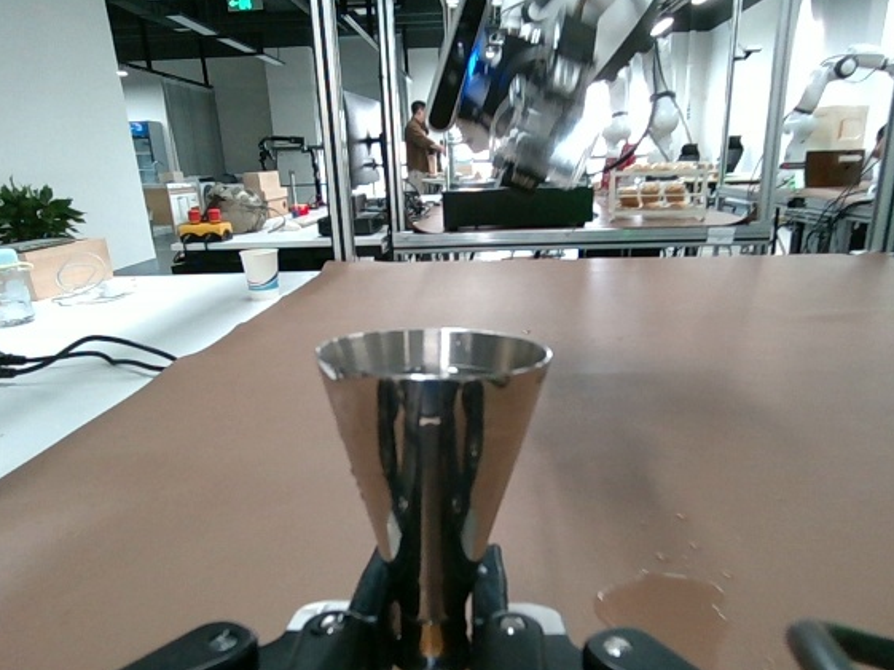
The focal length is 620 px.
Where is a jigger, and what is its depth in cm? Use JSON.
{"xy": [432, 404], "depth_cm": 10.0}
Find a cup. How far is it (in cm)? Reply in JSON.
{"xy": [0, 279], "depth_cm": 96.9}
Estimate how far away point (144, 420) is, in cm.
57.2
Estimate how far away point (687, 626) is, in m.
0.301
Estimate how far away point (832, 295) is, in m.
0.953
